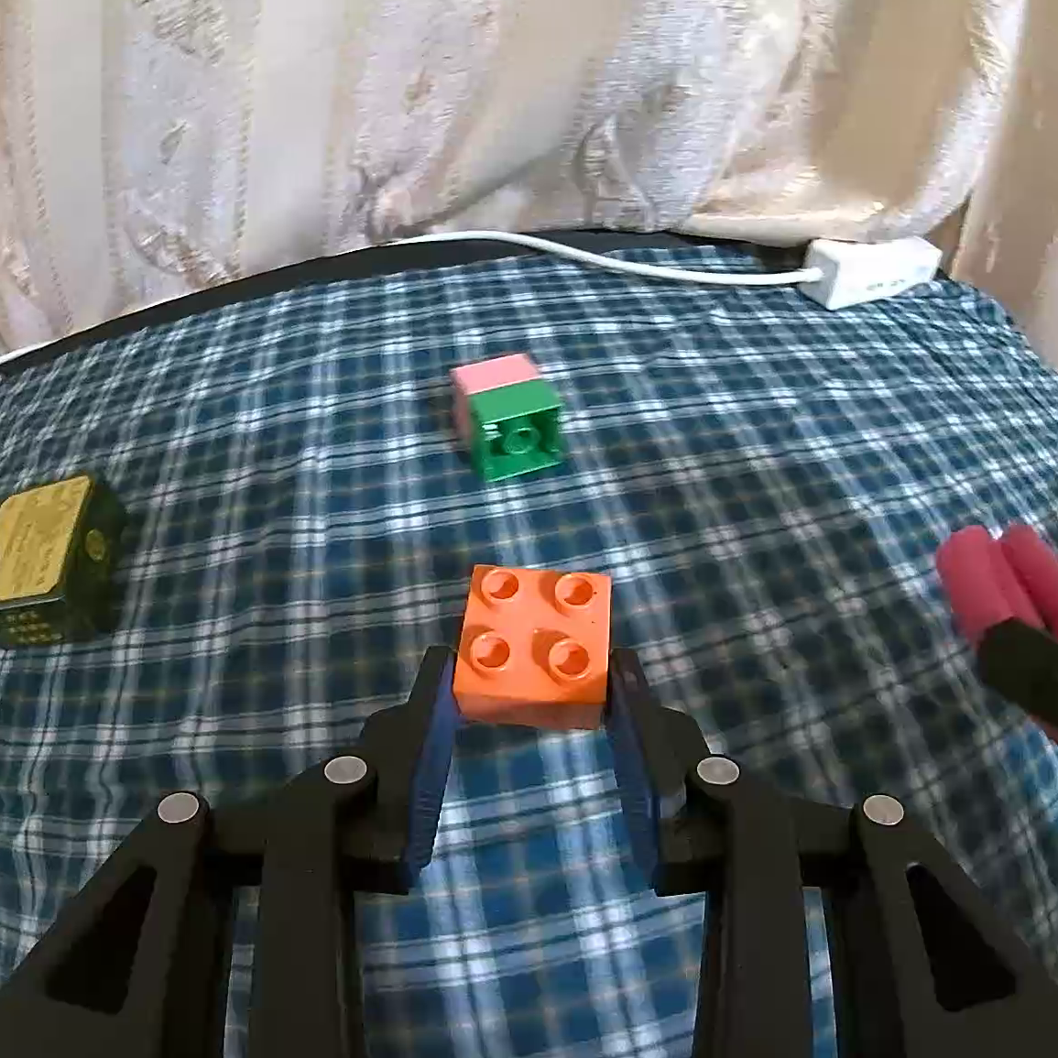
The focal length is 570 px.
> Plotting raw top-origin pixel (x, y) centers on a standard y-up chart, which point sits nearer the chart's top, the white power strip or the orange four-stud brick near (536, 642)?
The orange four-stud brick
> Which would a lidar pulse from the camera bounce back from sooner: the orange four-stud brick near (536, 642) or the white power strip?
The orange four-stud brick
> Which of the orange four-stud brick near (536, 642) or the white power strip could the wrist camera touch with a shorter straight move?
The orange four-stud brick
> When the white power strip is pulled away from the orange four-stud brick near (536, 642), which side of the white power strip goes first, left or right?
Right
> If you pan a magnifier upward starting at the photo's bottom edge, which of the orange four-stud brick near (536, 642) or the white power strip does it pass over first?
The orange four-stud brick
